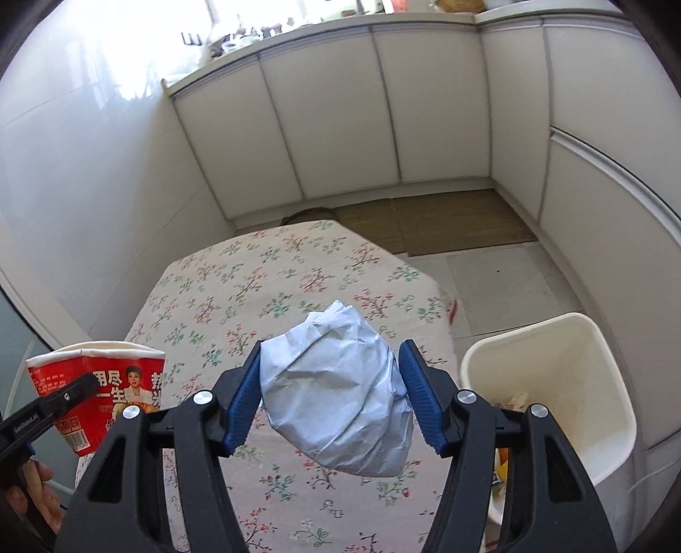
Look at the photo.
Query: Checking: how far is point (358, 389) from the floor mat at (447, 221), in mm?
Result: Roughly 920 mm.
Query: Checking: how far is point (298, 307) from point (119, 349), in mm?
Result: Roughly 258 mm.
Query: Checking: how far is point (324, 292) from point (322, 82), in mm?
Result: Roughly 773 mm.
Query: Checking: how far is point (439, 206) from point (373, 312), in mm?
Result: Roughly 785 mm.
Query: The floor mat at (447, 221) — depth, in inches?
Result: That's 34.5 in.
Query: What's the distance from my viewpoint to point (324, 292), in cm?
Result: Point (324, 292) sits about 39.0 cm away.
